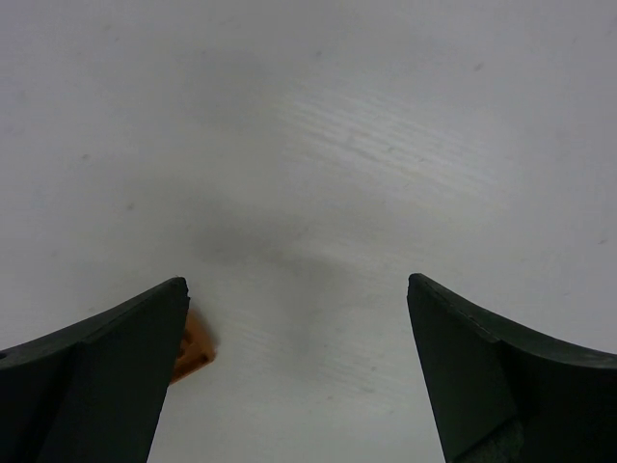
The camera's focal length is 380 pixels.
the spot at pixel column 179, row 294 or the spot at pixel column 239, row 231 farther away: The spot at pixel column 239, row 231
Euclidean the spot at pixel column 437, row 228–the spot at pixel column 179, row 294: 14.3 centimeters
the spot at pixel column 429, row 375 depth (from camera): 12.3 centimeters
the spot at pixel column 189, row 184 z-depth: 20.6 centimeters
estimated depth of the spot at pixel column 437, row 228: 21.4 centimeters
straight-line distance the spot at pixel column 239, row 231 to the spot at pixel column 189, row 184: 3.7 centimeters
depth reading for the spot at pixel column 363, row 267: 21.6 centimeters
